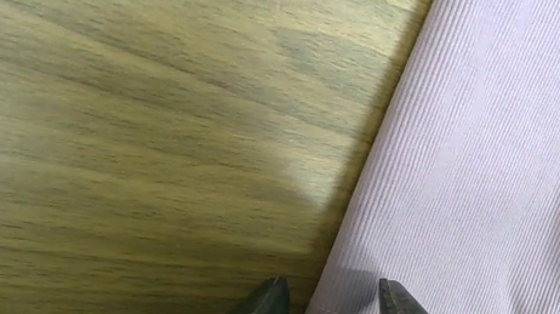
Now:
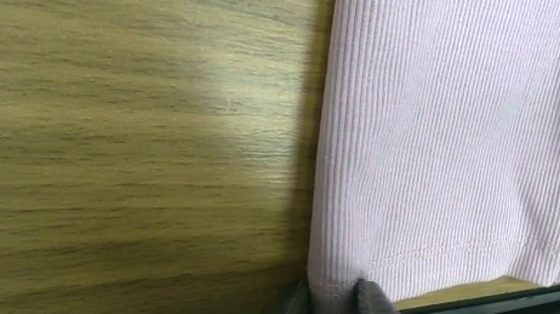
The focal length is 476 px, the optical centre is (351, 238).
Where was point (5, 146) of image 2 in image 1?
[292, 233]
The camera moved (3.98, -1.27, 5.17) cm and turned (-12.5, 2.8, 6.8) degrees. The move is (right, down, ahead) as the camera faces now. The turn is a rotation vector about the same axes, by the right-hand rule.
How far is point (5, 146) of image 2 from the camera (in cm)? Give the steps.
Match in image 1: (292, 233)
Lens distortion: small
Without the rotation = (292, 233) rotated by (12.5, -2.8, -6.8) degrees = (260, 136)
Disparity in x = 260 − 5 = 255 px
Pixels from centre = 260 − 351 = -91 px
Depth = (focal length × move right − pixels from centre × move ahead) ÷ disparity = (476 × 3.98 − (-91) × 5.17) ÷ 255 = (1894.48 − (-470.47)) ÷ 255 = 2364.95 ÷ 255 = 9.3 cm
